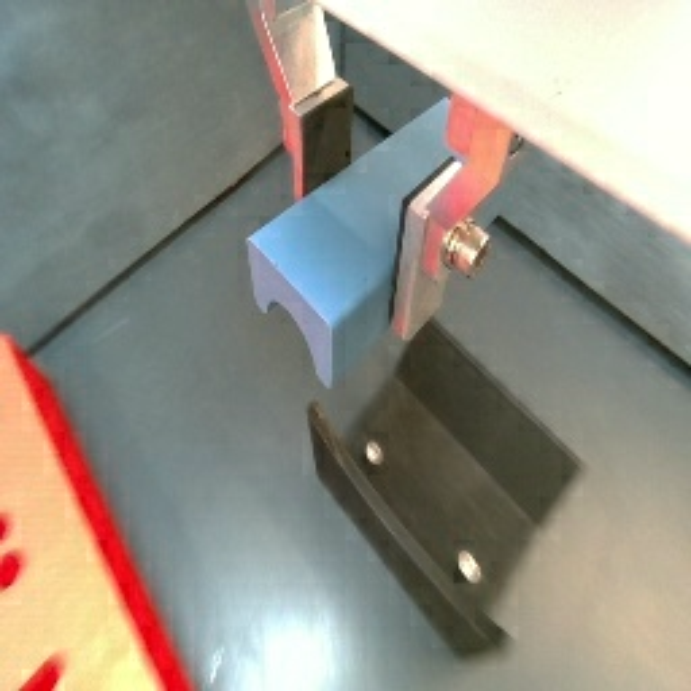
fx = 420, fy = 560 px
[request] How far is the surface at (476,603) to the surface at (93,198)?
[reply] around 351 mm
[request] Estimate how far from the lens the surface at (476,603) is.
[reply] around 241 mm
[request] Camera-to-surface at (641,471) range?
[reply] around 276 mm
